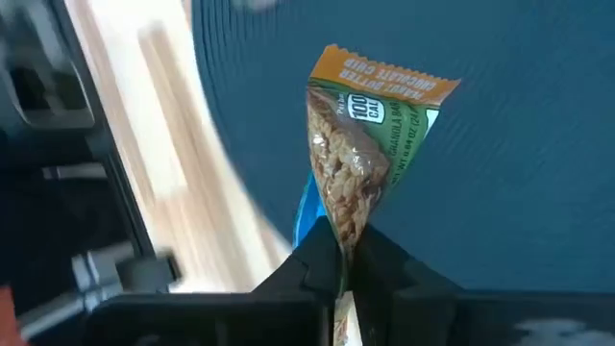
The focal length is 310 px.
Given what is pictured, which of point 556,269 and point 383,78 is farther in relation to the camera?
point 556,269

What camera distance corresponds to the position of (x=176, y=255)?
229 millimetres

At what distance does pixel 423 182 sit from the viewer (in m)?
0.16

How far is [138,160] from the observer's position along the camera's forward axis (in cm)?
22.5

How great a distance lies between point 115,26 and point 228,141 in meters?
0.12

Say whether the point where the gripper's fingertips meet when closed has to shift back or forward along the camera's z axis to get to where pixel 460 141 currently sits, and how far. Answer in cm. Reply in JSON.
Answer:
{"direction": "forward", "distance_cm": 3.9}

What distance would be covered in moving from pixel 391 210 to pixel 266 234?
0.08 meters

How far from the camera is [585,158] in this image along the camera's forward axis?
13.2 cm

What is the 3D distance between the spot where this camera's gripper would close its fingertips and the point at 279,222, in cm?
8.7

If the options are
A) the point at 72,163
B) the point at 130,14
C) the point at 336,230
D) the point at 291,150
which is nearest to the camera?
the point at 336,230

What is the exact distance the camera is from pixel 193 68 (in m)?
0.20

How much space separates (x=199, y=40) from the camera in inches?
7.43

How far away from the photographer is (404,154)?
3.60 inches

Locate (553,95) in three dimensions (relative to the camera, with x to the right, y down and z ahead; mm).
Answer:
(105, -34, 132)

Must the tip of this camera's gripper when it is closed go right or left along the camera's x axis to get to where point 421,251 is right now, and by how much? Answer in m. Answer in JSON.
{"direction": "right", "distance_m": 0.049}

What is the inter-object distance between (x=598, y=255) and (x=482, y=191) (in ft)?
0.18

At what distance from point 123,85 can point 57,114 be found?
45 millimetres

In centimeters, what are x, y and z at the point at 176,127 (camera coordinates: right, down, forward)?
(-8.9, -3.2, 20.8)

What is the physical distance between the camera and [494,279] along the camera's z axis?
0.502ft

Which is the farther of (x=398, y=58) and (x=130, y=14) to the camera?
(x=130, y=14)

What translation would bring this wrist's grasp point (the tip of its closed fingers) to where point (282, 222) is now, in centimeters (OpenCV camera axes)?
(-2.7, 1.0, 8.1)

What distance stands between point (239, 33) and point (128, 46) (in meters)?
0.09

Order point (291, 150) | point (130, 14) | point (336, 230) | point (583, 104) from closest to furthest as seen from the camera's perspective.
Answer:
point (336, 230)
point (583, 104)
point (291, 150)
point (130, 14)

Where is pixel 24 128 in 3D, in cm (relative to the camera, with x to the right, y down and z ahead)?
(-17.9, -2.9, 19.3)

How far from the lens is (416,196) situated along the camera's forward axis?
0.16 meters

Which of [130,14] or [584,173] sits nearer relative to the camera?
[584,173]

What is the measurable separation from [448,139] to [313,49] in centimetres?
8.3
